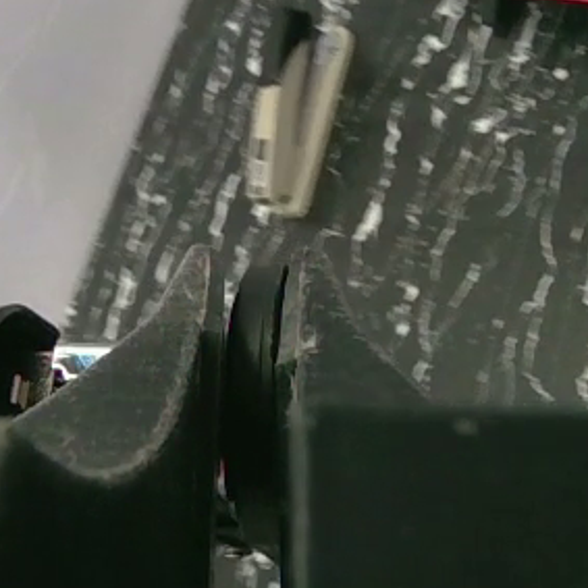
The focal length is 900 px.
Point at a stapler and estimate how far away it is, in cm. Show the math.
Pixel: (310, 48)
Edges: (265, 206), (315, 28)
Size in pixels = sqrt((315 - 265)**2 + (206 - 28)**2) = 185 px
Actual size ~ 14.1 cm
Depth = focal length * actual size / size in pixels = 900 * 14.1 / 185 = 68.6 cm
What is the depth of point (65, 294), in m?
0.902
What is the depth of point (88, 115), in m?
0.912
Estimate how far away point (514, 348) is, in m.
0.466
